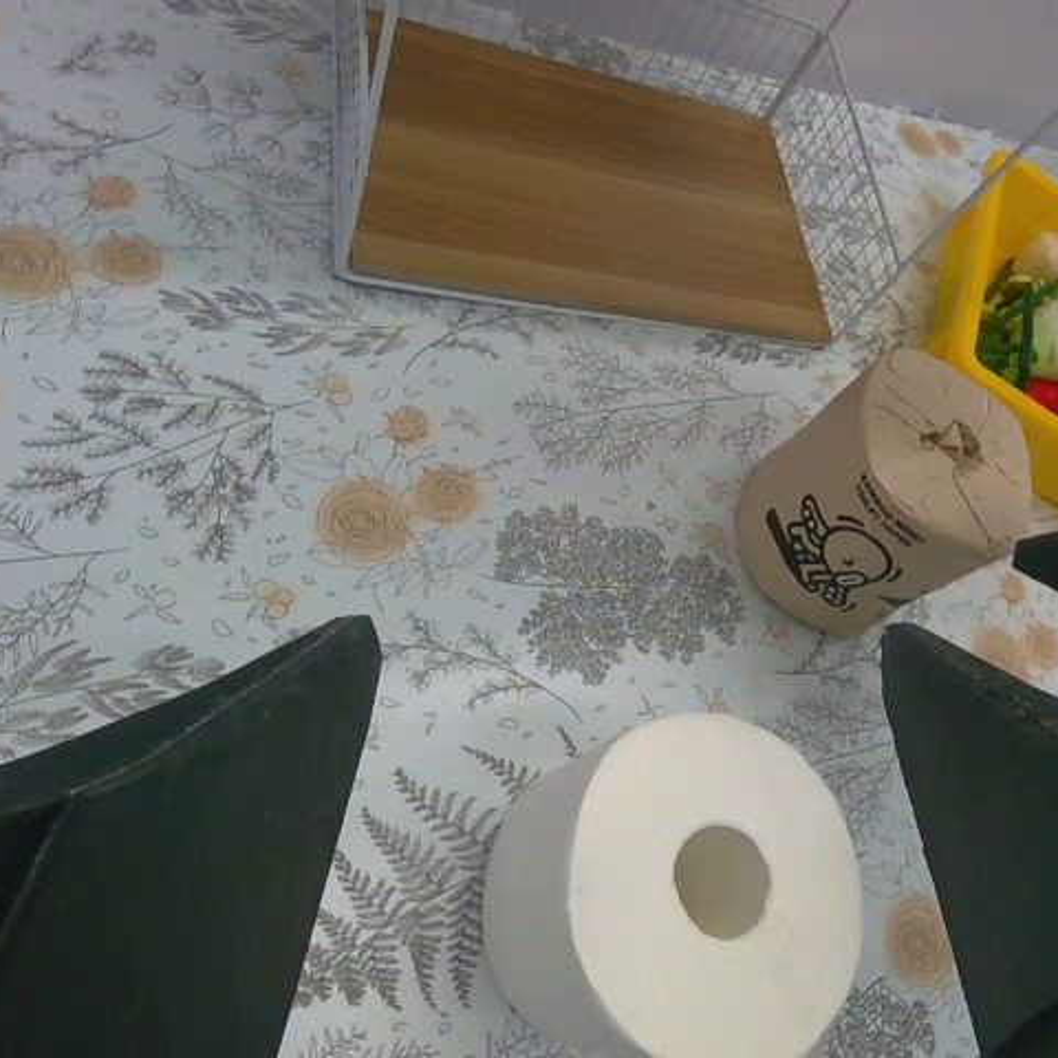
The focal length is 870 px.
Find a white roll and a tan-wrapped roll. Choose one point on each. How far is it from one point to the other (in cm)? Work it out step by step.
White roll: at (675, 891), depth ~ 26.8 cm
Tan-wrapped roll: at (900, 490), depth ~ 36.9 cm
Difference across the image ~ 16.4 cm
Depth difference = 36.9 - 26.8 = 10.1 cm
Straight-line distance = sqrt(difference across the image**2 + depth difference**2) = sqrt(16.4**2 + 10.1**2) = 19.3 cm
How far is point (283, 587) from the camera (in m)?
0.35
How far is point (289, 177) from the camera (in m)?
0.44
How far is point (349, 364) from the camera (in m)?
0.41
